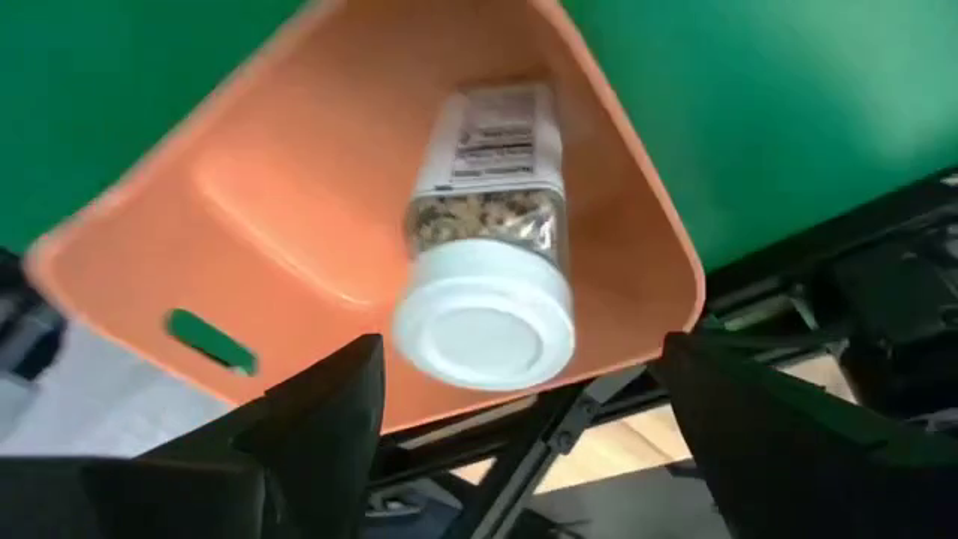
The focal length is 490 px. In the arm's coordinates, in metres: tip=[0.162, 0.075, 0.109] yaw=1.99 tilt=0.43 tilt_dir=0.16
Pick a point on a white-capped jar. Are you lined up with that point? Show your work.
White-capped jar: pixel (490, 246)
Going straight down, the gripper lands at: (534, 335)
Offset right in the picture ≈ -0.011 m
Offset up in the picture ≈ 0.016 m
Picture right, in the arm's axes = (cos(yaw), sin(yaw)) = (cos(1.99), sin(1.99)) = (-0.407, 0.913)
Picture up, in the arm's axes = (-sin(yaw), cos(yaw)) = (-0.913, -0.407)
Move = offset right × picture right + offset up × picture up = -0.011 × (-0.407, 0.913) + 0.016 × (-0.913, -0.407) = (-0.010, -0.017) m
Target = tip + move = (0.162, 0.075) + (-0.010, -0.017) = (0.152, 0.058) m
Distance to move = √((-0.010)² + (-0.017)²) = 0.01972 m
Lined up (within 0.02 m)? 0.01972 < 0.02, so yes
